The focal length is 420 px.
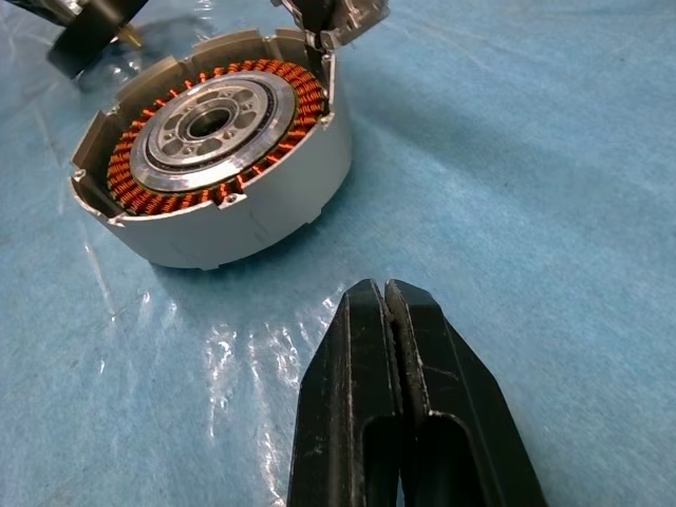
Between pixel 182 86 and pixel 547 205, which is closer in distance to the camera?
pixel 547 205

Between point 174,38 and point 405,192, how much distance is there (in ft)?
0.637

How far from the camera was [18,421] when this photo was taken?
12.0 cm

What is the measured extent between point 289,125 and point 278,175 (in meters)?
0.028

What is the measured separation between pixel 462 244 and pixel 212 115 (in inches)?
3.80

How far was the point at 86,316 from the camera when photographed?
13.7 centimetres

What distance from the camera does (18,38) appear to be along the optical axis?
31.5 centimetres

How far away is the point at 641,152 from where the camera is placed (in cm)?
12.1

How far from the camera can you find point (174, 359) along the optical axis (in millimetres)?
119

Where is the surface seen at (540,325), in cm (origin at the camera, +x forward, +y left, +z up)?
(10.0, -5.0, -1.7)

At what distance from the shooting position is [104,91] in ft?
0.756

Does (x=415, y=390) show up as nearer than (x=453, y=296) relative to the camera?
Yes

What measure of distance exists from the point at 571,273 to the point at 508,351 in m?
0.027

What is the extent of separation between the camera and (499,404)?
62mm

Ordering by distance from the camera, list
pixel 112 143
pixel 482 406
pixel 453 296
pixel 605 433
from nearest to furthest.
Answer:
pixel 482 406, pixel 605 433, pixel 453 296, pixel 112 143

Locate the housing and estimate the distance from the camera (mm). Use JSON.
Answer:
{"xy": [217, 160], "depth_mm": 127}

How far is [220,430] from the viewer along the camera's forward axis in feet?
0.342

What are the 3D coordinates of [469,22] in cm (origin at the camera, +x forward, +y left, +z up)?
(17.9, -5.9, 10.1)
